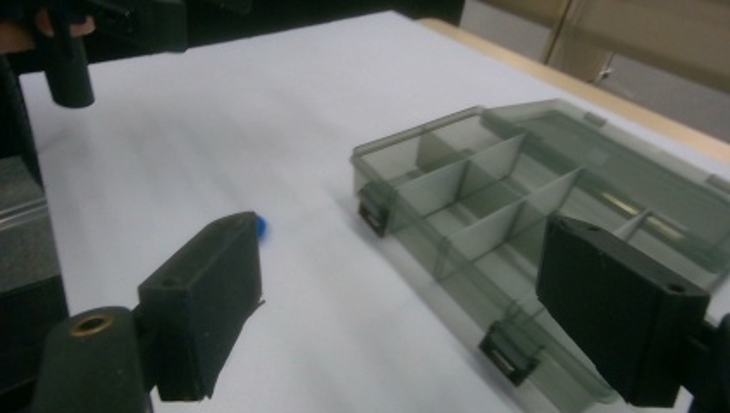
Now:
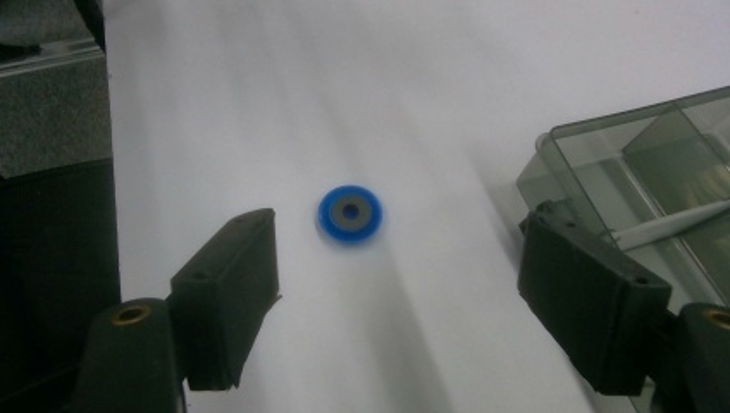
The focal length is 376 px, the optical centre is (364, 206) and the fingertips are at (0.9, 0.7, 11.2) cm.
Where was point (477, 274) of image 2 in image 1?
[339, 248]
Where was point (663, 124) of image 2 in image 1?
[429, 142]
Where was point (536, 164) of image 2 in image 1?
[358, 176]
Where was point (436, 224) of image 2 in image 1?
[305, 226]
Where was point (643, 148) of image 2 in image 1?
[429, 162]
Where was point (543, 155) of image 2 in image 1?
[359, 169]
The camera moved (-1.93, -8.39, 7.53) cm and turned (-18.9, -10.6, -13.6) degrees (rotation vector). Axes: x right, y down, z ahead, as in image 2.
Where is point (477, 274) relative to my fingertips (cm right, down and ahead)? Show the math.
In image 1: (339, 248)
Lens distortion: small
With the camera's turn undone = (339, 248) rotated by (18.9, 10.6, 13.6) degrees = (415, 124)
Parallax in y = 124 − 274 = -150 px
Pixels from centre = 124 − 206 = -82 px
Depth = (focal length × move down − pixels from centre × move ahead) ÷ parallax = (376 × (-8.39) − (-82) × 7.53) ÷ (-150) = (-3154.64 − (-617.46)) ÷ (-150) = -2537.18 ÷ (-150) = 16.9 cm
Right of the camera = (x − centre x) × depth ÷ focal length = (477 − 364) × 16.9 ÷ 376 = 5.1 cm
Down from the camera = (y − centre y) × depth ÷ focal length = (274 − 206) × 16.9 ÷ 376 = 3.1 cm
Offset = (right, down, depth) − fingertips = (5.1, 3.1, 16.9) − (0.9, 0.7, 11.2) = (4.2, 2.4, 5.7) cm
Between the fingers? no
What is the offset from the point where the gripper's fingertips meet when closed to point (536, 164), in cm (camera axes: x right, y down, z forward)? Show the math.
In image 1: (358, 176)
Lens distortion: small
With the camera's turn undone = (358, 176) rotated by (18.9, 10.6, 13.6) degrees = (455, 50)
Parallax in y = 50 − 164 = -114 px
Pixels from centre = 50 − 206 = -156 px
Depth = (focal length × move down − pixels from centre × move ahead) ÷ parallax = (376 × (-8.39) − (-156) × 7.53) ÷ (-114) = (-3154.64 − (-1174.68)) ÷ (-114) = -1979.96 ÷ (-114) = 17.4 cm
Right of the camera = (x − centre x) × depth ÷ focal length = (536 − 364) × 17.4 ÷ 376 = 8.0 cm
Down from the camera = (y − centre y) × depth ÷ focal length = (164 − 206) × 17.4 ÷ 376 = -1.9 cm
Offset = (right, down, depth) − fingertips = (8.0, -1.9, 17.4) − (0.9, 0.7, 11.2) = (7.1, -2.6, 6.2) cm
Between the fingers? no
